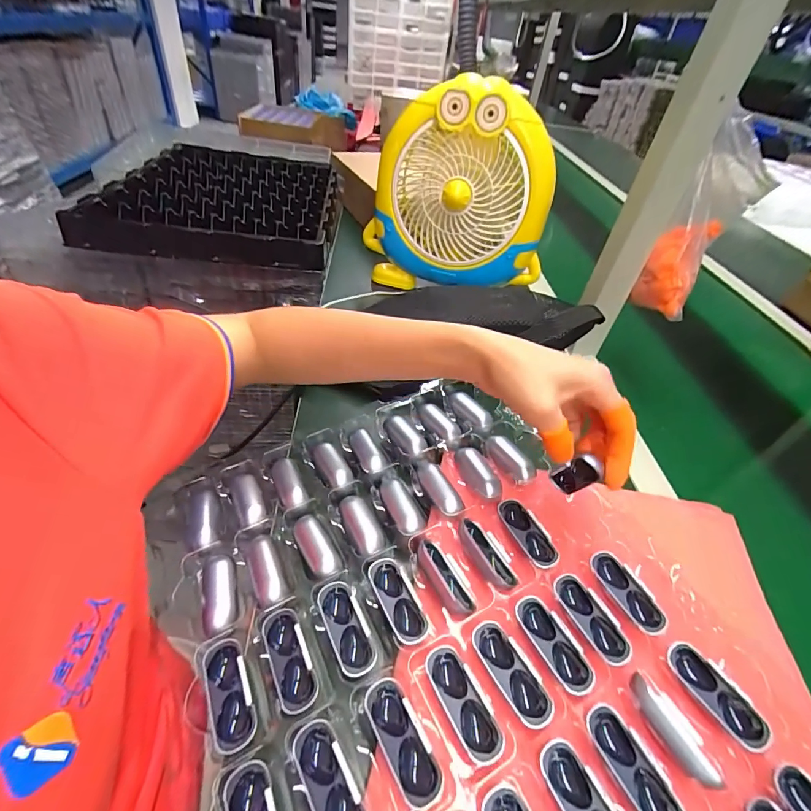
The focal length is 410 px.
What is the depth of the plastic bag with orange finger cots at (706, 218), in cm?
43.4
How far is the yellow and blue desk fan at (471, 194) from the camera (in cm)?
57.4
